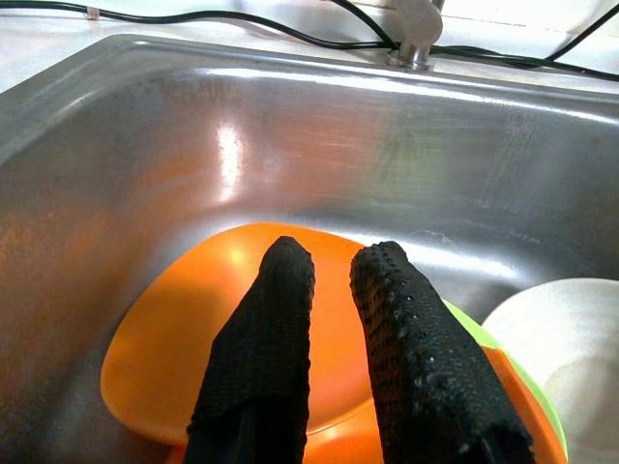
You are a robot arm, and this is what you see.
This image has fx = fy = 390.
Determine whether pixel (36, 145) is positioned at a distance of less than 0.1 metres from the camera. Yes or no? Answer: No
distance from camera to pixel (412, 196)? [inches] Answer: 14.6 inches
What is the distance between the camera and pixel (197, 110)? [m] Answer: 0.289 metres
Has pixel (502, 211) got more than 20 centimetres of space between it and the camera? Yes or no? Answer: Yes
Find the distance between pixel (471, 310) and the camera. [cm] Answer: 35.5 centimetres
